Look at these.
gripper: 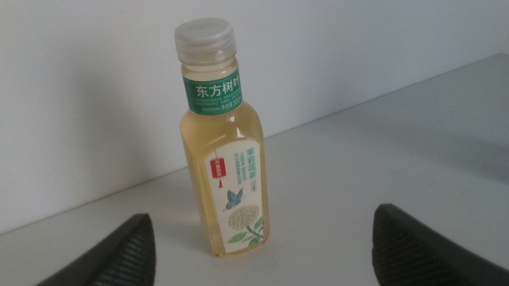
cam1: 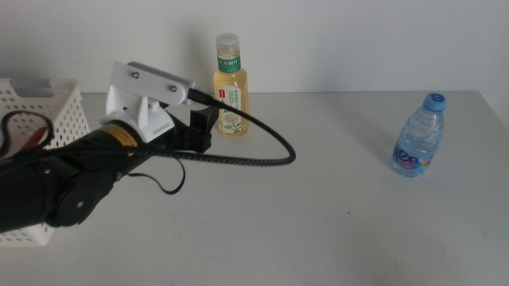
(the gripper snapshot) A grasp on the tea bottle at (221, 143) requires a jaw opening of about 60 millimetres.
